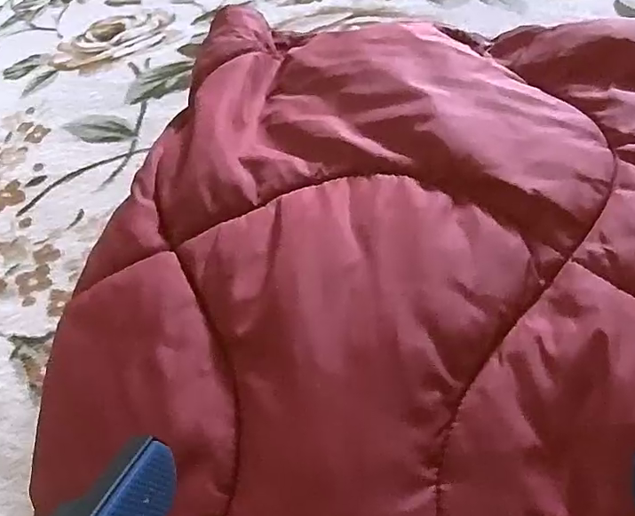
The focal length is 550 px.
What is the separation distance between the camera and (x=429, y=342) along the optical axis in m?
0.157

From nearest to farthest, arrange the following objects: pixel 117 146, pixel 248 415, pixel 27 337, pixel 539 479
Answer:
pixel 539 479
pixel 248 415
pixel 27 337
pixel 117 146

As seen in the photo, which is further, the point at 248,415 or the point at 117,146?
the point at 117,146

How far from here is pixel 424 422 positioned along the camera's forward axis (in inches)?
5.74

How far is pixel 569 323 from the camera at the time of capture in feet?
0.499

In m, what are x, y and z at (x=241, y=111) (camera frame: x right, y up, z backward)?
(-0.035, 0.065, -0.238)

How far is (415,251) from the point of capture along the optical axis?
17.5 cm

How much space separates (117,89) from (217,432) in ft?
1.270

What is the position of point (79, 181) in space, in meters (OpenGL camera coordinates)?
(-0.183, 0.059, -0.390)

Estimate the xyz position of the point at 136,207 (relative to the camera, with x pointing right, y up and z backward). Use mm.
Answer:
(-72, 20, -208)

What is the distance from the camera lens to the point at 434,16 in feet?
1.433

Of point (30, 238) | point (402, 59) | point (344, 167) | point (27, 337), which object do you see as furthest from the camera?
point (30, 238)

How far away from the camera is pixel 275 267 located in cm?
18.3

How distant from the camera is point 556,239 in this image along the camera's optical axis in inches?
6.78

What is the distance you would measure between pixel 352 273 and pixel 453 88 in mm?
102

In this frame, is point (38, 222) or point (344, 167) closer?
point (344, 167)

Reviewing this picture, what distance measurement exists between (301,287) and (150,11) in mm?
483

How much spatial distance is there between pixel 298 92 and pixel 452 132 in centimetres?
7.9

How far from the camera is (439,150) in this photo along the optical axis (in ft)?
0.648

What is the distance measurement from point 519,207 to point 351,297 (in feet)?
0.219

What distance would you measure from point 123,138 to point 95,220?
8.3 cm

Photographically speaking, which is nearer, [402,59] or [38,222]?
[402,59]

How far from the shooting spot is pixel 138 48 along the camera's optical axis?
1.595 feet
